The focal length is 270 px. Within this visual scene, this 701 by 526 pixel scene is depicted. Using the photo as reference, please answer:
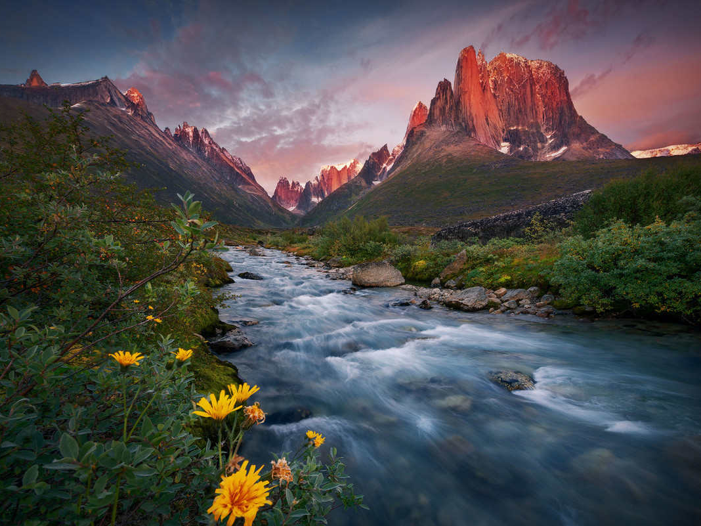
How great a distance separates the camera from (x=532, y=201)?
63.1 meters

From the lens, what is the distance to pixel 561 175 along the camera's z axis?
74236mm

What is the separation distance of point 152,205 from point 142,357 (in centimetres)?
338

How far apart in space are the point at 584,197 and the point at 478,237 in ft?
20.3

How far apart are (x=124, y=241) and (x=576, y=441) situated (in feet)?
22.9

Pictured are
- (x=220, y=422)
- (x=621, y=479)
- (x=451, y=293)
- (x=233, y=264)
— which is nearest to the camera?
(x=220, y=422)

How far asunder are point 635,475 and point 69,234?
643 centimetres

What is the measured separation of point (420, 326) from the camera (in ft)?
30.9

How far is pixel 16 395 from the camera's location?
1103 mm

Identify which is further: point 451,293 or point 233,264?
point 233,264

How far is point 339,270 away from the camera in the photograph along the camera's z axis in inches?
805

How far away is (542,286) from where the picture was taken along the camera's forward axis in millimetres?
10855

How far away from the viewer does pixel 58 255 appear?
2433 millimetres

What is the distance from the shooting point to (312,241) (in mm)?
34853

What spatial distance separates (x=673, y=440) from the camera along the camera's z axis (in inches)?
157

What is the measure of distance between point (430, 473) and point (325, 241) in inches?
963

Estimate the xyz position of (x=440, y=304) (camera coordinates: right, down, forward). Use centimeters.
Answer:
(383, 178, 1180)

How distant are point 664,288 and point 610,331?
1.58 metres

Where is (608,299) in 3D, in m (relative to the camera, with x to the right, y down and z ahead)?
(7.56, 1.07, 8.29)

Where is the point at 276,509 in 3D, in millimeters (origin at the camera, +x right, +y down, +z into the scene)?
(-356, 1179, 1286)

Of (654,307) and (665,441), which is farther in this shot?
(654,307)

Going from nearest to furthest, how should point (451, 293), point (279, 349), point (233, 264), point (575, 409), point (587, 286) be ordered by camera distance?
point (575, 409) → point (279, 349) → point (587, 286) → point (451, 293) → point (233, 264)

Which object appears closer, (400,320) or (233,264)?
(400,320)
